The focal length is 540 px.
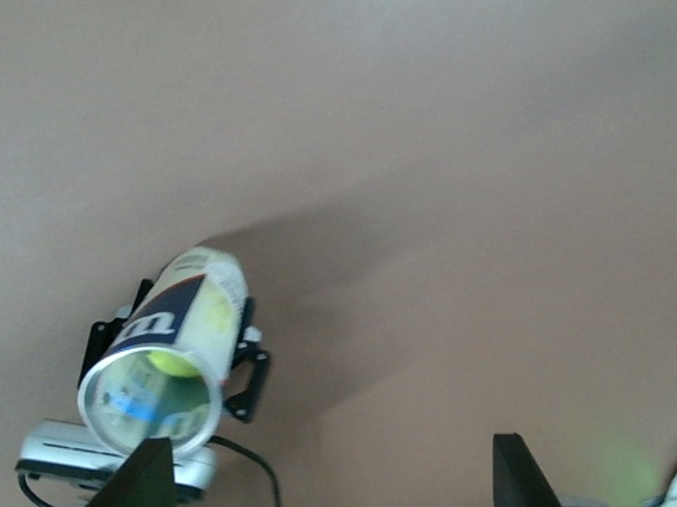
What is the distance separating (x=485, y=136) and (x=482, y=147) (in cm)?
1.0

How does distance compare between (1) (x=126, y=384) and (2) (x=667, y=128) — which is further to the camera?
(2) (x=667, y=128)

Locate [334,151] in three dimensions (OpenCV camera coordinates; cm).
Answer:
(-0.3, -9.0, 47.8)

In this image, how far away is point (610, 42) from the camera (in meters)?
0.47

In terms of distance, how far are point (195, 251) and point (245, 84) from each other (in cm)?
14.8

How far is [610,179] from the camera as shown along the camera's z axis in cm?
50.4

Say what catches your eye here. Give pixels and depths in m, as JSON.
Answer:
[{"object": "can", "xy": [187, 308], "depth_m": 0.361}]

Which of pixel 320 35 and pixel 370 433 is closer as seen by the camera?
pixel 320 35

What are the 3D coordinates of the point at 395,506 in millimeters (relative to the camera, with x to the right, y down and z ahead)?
(64, 281, 600)

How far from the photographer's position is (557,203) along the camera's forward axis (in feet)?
1.66

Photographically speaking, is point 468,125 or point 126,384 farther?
point 468,125

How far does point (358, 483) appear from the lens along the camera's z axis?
1.926 ft

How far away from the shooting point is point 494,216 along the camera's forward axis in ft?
1.66

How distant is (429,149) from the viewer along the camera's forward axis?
48.3cm

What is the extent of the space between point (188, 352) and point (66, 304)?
0.25 metres

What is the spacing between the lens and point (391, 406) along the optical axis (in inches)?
22.03

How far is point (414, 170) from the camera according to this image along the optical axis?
488mm

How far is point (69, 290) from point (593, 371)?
0.53 meters
